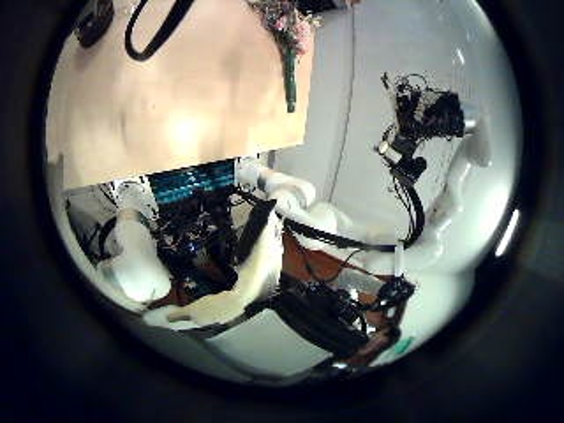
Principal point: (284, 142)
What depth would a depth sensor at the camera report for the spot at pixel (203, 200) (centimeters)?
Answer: Around 39.9 centimeters
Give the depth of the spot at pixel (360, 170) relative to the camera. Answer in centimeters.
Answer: Around 100.1 centimeters
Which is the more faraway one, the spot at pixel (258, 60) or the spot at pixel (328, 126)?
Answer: The spot at pixel (328, 126)
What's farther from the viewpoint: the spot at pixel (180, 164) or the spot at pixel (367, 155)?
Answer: The spot at pixel (367, 155)
